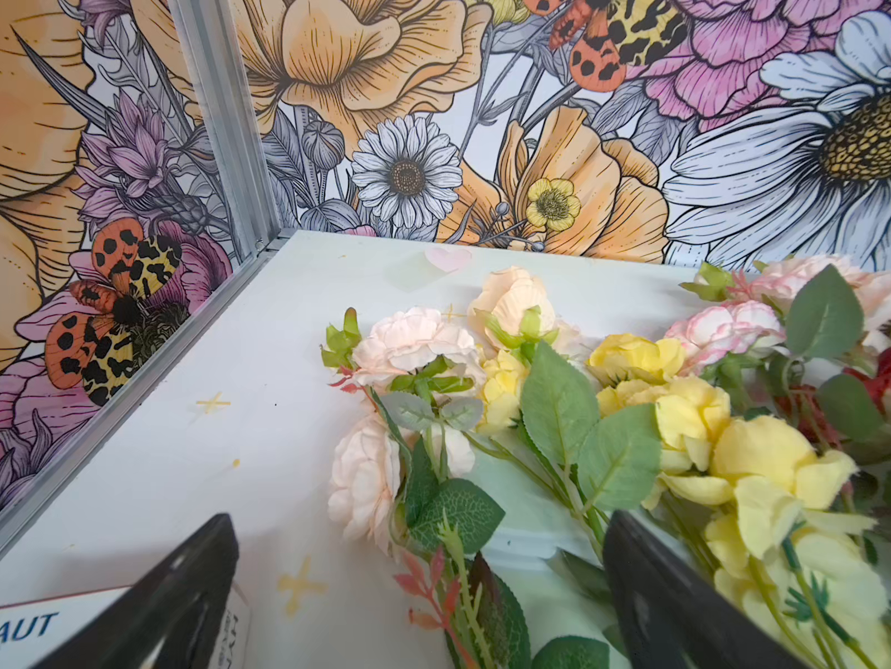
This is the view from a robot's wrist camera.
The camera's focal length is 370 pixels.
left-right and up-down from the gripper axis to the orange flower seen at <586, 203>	172 mm right, 16 mm up.
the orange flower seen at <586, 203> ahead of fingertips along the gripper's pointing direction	346 mm.
